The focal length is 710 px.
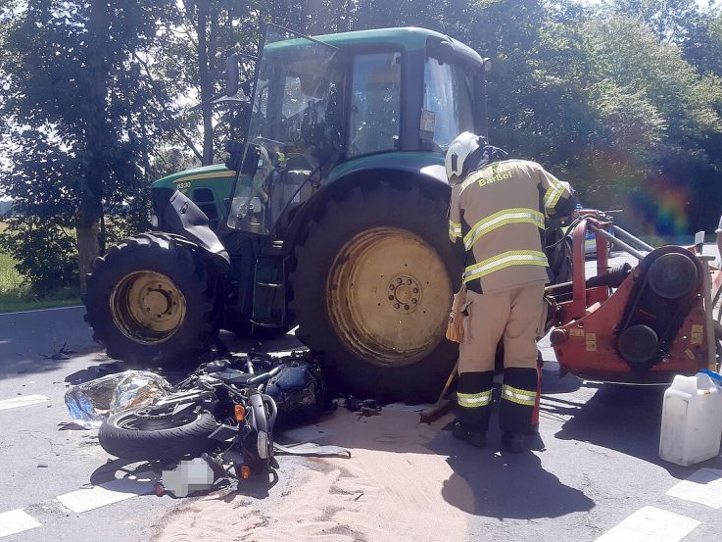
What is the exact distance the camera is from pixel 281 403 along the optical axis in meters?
4.53

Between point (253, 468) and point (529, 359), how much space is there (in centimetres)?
175

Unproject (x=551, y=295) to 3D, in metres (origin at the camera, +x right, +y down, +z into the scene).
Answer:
(1.40, 0.18, 5.30)

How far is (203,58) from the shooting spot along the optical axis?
19.2m

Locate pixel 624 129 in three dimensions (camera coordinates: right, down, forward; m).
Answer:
(9.81, -5.26, 26.99)

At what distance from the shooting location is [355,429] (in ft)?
15.2

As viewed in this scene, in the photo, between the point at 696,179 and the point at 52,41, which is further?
the point at 696,179

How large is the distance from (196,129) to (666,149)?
20.4 metres

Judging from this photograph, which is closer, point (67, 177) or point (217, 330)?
point (217, 330)

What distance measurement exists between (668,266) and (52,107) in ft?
39.7

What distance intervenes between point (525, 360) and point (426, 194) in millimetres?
1315

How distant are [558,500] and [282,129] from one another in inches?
144

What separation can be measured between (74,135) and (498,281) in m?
11.5

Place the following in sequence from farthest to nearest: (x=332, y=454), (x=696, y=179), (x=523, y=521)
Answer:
(x=696, y=179), (x=332, y=454), (x=523, y=521)

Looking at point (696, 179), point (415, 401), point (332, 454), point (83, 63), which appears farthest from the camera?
point (696, 179)

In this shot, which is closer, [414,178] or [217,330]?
[414,178]

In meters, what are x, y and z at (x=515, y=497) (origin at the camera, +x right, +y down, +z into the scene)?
(0.79, 1.16, 3.67)

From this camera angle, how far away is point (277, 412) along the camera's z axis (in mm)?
4471

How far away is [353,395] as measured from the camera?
5121mm

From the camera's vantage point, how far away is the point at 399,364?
5.02 m

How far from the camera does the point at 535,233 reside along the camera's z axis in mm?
4367

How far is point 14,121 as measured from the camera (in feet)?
44.9

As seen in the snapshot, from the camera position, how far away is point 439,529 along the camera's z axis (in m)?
3.29
